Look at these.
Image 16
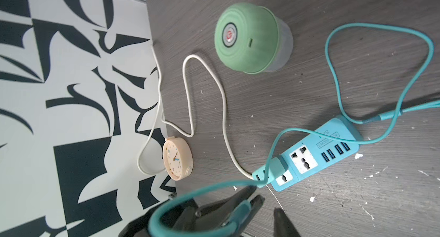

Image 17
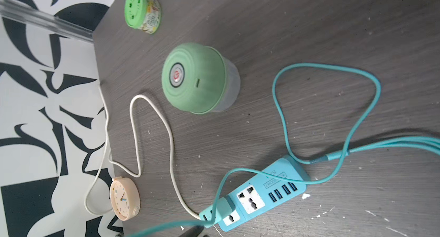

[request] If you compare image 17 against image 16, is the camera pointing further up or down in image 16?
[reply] Down
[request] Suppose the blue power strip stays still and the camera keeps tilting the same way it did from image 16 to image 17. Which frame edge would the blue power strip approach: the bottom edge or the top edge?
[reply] The bottom edge
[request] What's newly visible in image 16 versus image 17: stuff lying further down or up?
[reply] Down
